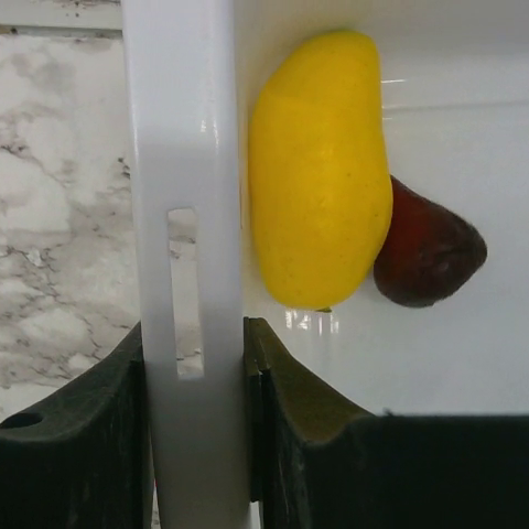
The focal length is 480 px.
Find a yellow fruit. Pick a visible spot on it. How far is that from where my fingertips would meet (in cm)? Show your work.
Where the fingertips would meet: pixel (205, 326), depth: about 14.9 cm
Yellow fruit: pixel (319, 168), depth: about 21.9 cm
Forward = object depth - fingertip depth = 21.9 - 14.9 = 7.0 cm
Right of the fingertips: about 4.9 cm
Down from the fingertips: about -6.4 cm
Distance = sqrt(forward^2 + right^2 + down^2) = sqrt(7.0^2 + 4.9^2 + (-6.4)^2) = 10.7 cm
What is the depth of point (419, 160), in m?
0.27
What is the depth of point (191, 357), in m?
0.10
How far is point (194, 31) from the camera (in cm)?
9.5
